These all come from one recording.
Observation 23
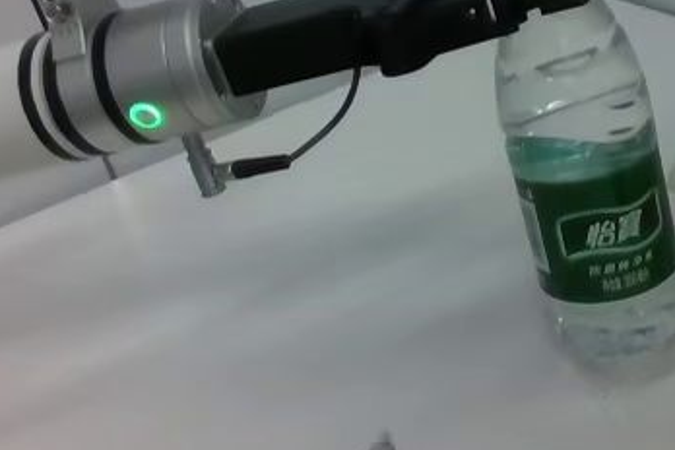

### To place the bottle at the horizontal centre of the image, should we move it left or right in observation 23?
Left

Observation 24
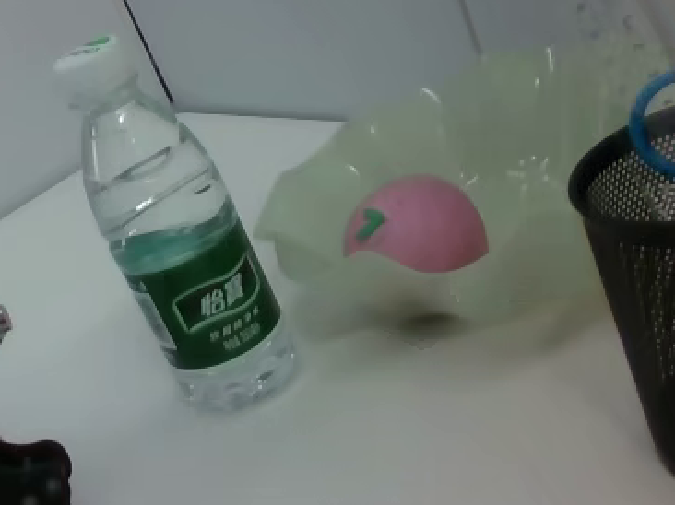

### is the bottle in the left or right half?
Left

